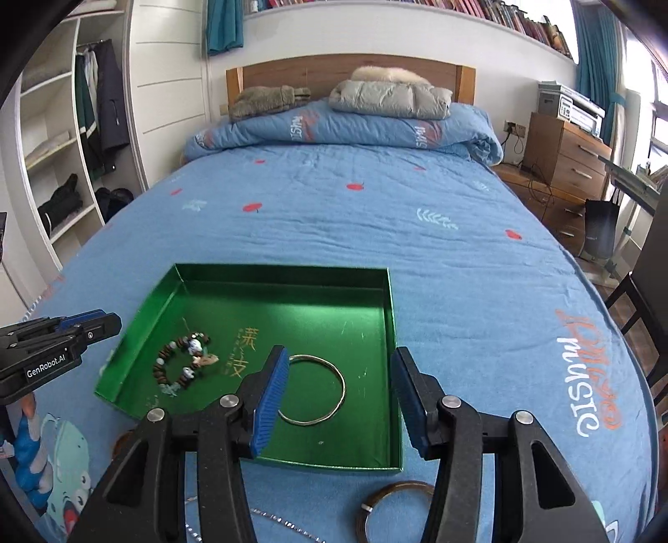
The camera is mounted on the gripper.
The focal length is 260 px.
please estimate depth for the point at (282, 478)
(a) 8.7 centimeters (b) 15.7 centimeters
b
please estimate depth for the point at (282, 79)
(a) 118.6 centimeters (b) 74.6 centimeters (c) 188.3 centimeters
a
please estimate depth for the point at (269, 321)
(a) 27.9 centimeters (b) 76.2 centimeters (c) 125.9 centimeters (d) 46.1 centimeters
a
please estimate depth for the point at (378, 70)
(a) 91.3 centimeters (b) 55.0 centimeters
a
